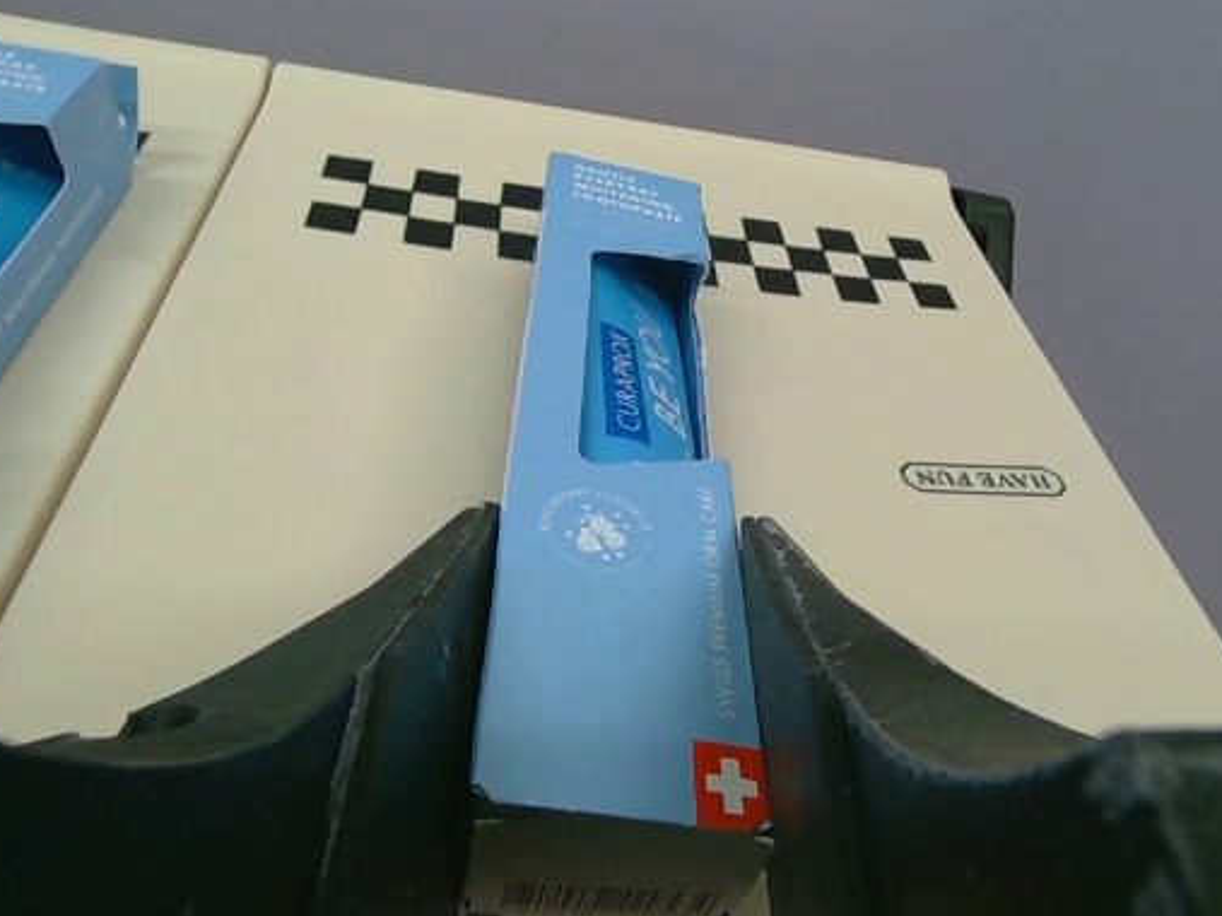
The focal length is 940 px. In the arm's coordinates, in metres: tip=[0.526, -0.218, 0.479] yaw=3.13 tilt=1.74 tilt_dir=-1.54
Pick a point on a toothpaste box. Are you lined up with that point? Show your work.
Toothpaste box: pixel (618, 772)
Going straight down, the gripper lands at: (621, 539)
Gap right in the image ≈ 0.000 m
Gap up in the image ≈ -0.045 m
Image right, in the arm's axes = (cos(yaw), sin(yaw)) = (cos(3.13), sin(3.13)) = (-1.000, 0.012)
Image up, in the arm's axes = (-sin(yaw), cos(yaw)) = (-0.012, -1.000)
Move = gap right × image right + gap up × image up = 0.000 × (-1.000, 0.012) + (-0.045) × (-0.012, -1.000) = (0.001, 0.045) m
Target = tip + move = (0.526, -0.218) + (0.001, 0.045) = (0.527, -0.173) m
Distance to move = √(0.001² + 0.045²) = 0.045 m
Lined up (within 0.02 m)? 0.045 ≥ 0.02, so no
